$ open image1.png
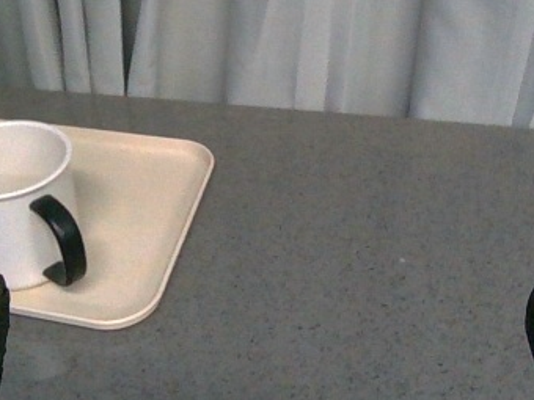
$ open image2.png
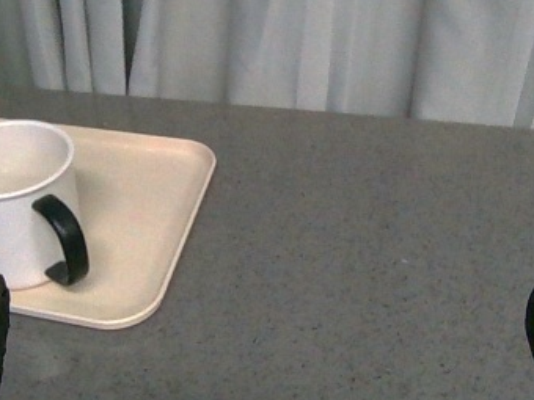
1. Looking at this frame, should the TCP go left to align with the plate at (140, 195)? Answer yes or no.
yes
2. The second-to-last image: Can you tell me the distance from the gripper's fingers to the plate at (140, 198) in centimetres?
42.9 cm
